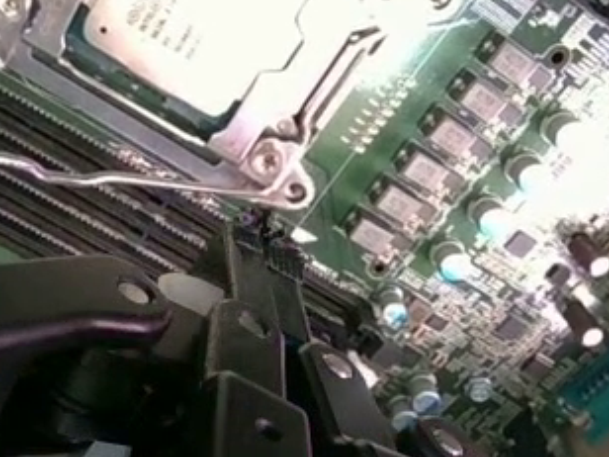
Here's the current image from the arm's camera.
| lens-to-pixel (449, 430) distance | 126 mm |
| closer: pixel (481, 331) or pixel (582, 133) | pixel (582, 133) |
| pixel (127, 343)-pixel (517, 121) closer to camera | pixel (127, 343) |
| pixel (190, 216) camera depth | 202 mm |
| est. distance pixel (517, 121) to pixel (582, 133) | 15 mm |
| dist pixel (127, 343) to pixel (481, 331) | 146 mm |
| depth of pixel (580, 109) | 203 mm |
